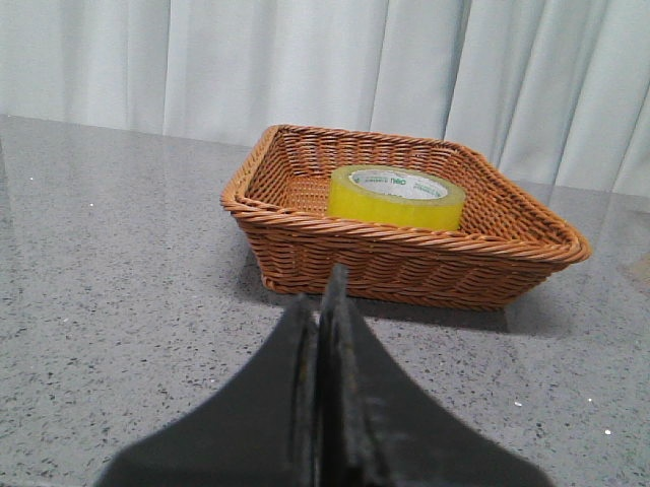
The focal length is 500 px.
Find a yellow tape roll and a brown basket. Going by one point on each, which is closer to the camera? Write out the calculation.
Yellow tape roll: pixel (423, 207), depth ≈ 36.2 cm
Brown basket: pixel (511, 242), depth ≈ 30.3 cm
Depths: 30.3 < 36.2
Answer: brown basket
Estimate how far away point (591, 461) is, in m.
0.232
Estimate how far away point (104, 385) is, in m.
0.240
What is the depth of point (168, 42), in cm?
72.2
